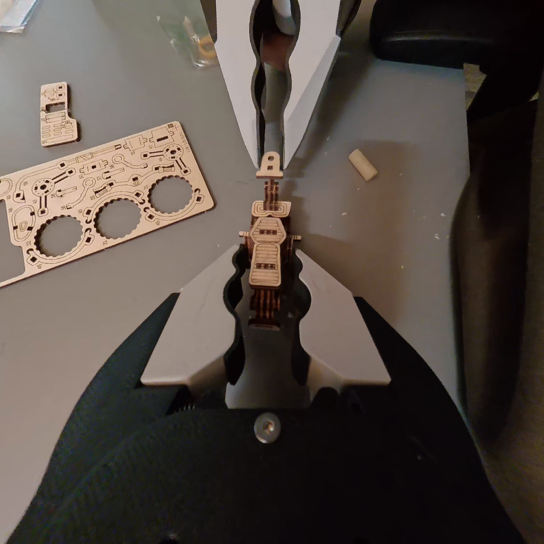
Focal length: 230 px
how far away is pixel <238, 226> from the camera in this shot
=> ~0.170 meters
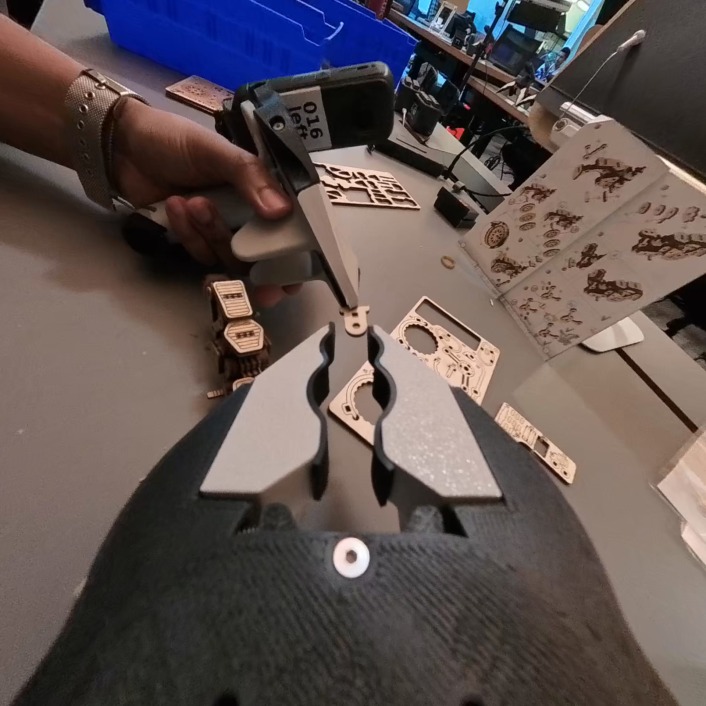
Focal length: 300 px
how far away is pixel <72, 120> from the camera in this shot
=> ~0.172 meters
